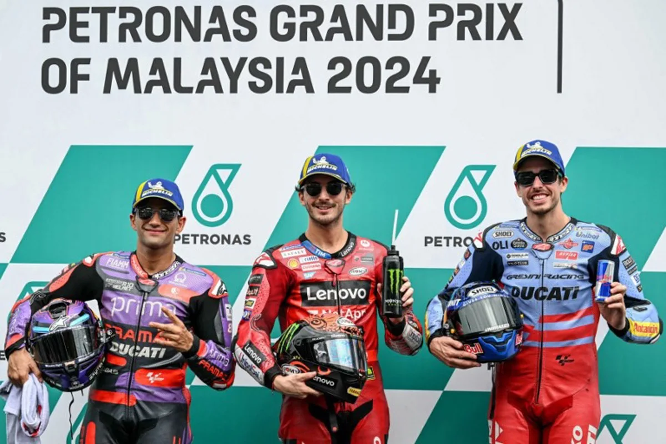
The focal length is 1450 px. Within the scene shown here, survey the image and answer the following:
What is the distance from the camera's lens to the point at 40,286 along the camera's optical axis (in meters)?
8.55

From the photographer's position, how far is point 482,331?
6.23m

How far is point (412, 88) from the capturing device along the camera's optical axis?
826 cm

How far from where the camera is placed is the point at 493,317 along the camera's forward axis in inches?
246

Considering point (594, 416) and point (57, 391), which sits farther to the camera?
point (57, 391)

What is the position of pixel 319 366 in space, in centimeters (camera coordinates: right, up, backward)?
(-6, -60, -603)

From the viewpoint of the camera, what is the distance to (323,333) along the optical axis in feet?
19.9

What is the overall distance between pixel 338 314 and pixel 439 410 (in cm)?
190

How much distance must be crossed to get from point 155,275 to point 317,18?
7.46 ft

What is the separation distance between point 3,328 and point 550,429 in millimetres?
3585

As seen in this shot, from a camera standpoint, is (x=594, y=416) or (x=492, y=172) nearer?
(x=594, y=416)

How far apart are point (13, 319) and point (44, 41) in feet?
7.78

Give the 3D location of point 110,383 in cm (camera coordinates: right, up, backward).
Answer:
(-100, -72, -650)

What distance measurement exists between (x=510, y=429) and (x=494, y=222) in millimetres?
1977

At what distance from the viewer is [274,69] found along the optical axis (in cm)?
838

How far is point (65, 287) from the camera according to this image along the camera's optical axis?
6789mm

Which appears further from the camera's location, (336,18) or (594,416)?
(336,18)

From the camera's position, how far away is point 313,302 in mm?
6766

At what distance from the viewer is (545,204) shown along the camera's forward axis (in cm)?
657

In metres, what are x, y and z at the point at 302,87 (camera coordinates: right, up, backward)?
(-0.18, 0.78, -8.37)

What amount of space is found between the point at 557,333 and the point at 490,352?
0.45 metres
